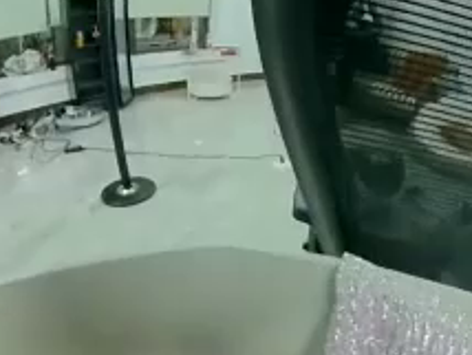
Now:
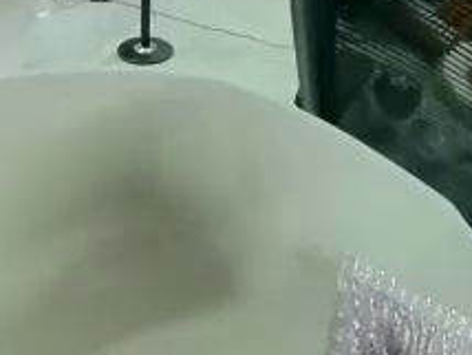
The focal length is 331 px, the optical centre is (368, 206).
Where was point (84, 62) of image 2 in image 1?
[71, 214]
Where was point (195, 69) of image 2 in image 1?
[179, 199]
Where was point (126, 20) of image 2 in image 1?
[104, 165]
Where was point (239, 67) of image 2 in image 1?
[222, 187]
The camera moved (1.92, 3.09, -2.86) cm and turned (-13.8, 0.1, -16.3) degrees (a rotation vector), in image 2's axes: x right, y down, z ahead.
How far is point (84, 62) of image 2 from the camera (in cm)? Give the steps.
Same point in image 1: (71, 214)
Lens distortion: too large to triangulate
Estimated depth ≈ 131.6 cm
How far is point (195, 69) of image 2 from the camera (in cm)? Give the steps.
Same point in image 1: (179, 199)
Lens distortion: too large to triangulate
Estimated depth ≈ 158.6 cm
